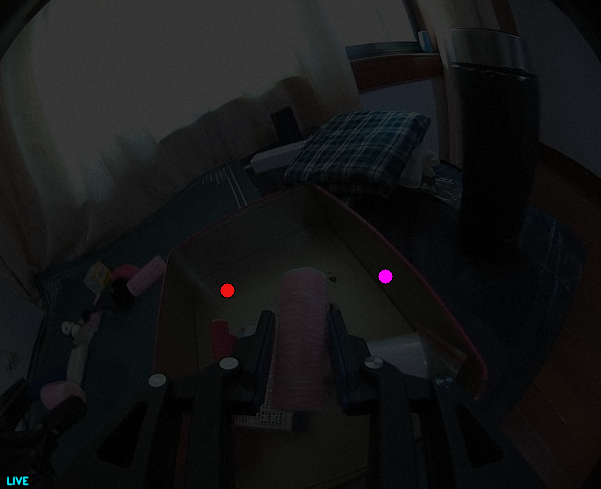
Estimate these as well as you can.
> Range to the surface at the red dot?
~24.9 centimetres
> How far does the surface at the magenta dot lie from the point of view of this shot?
~17.3 centimetres
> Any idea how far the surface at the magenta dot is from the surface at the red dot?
~16.5 centimetres
